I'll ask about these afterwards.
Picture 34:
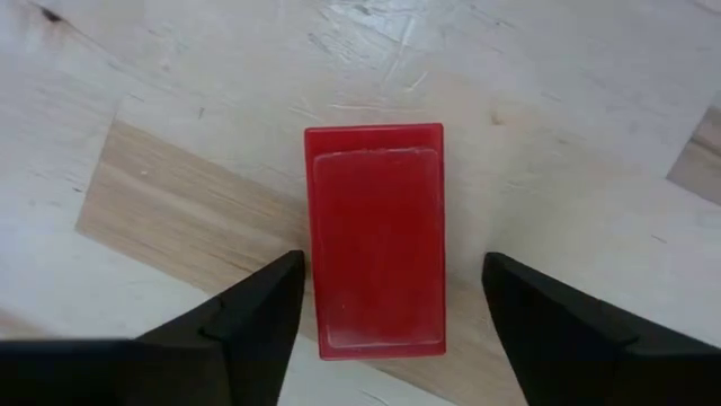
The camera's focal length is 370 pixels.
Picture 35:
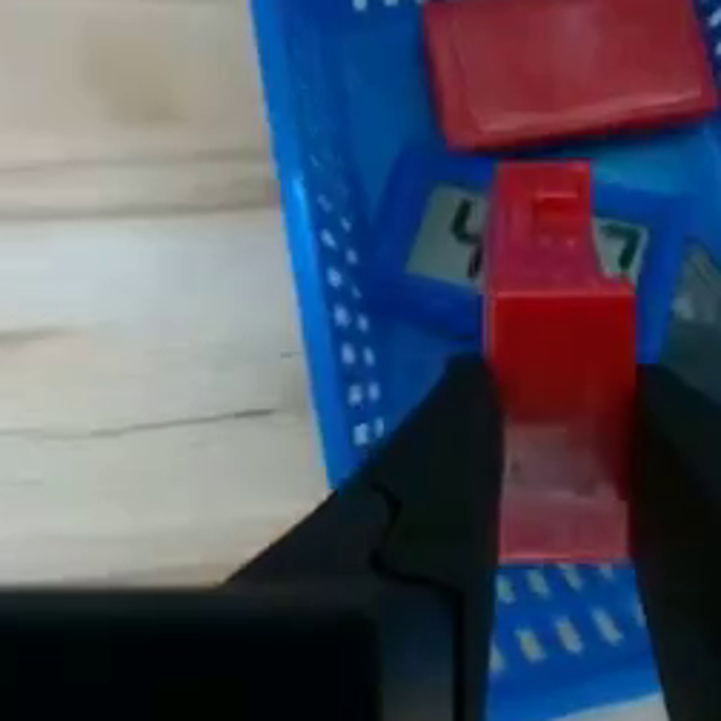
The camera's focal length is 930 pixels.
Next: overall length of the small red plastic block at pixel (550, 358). approx. 4.7 cm
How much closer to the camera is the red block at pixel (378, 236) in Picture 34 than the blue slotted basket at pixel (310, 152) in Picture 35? 8.2 cm
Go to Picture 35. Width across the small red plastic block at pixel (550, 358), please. approx. 1.4 cm
